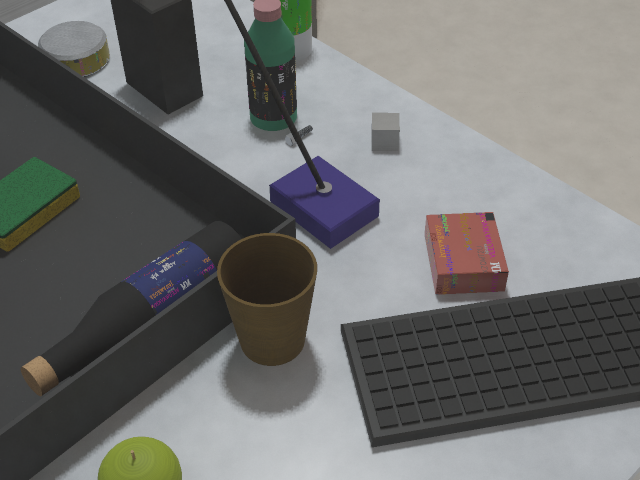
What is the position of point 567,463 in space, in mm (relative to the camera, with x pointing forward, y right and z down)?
(796, 209, 189)

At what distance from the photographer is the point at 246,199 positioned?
93.5 centimetres

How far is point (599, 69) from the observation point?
7.269ft

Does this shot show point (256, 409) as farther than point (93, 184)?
No

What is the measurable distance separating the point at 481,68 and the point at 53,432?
166.1cm

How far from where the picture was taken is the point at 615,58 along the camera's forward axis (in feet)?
7.367

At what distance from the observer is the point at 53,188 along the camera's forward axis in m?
0.999

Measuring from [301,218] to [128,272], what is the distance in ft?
0.609

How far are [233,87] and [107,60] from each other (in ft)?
0.562

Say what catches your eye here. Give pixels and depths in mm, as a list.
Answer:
- box (465, 253): 925 mm
- bottle (277, 64): 1042 mm

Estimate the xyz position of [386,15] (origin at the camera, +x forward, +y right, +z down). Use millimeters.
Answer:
(2385, 168, -569)

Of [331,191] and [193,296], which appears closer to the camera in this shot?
[193,296]

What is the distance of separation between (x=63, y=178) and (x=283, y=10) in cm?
34.3

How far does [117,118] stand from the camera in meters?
1.044

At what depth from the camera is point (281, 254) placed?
0.860m

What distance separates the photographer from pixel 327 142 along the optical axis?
109.2 centimetres

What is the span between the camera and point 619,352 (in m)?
0.855

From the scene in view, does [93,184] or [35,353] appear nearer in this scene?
[35,353]
